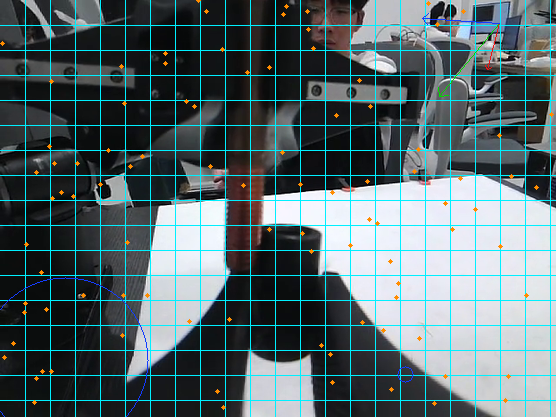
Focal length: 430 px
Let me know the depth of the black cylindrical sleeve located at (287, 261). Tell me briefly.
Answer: About 10.7 cm.
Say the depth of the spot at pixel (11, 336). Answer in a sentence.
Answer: The depth is 38.6 cm.
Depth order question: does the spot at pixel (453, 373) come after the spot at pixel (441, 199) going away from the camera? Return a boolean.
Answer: false
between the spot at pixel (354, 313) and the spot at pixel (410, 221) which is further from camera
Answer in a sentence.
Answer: The spot at pixel (410, 221), it's more distant.
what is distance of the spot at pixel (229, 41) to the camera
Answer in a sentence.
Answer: The camera is 9.9 cm from the spot at pixel (229, 41).
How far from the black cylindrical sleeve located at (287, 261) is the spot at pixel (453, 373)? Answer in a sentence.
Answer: My estimate is 29.8 cm.
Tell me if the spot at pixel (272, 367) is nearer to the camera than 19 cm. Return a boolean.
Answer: false
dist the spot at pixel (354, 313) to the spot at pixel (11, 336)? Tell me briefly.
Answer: Around 40.6 cm.
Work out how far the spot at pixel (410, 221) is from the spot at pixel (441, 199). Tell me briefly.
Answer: Close to 11.6 cm.
